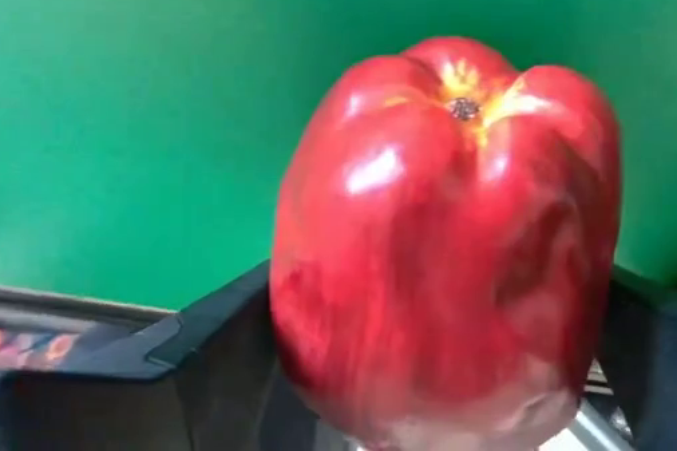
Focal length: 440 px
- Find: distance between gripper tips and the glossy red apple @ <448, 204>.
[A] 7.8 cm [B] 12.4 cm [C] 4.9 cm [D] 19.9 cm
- [C]
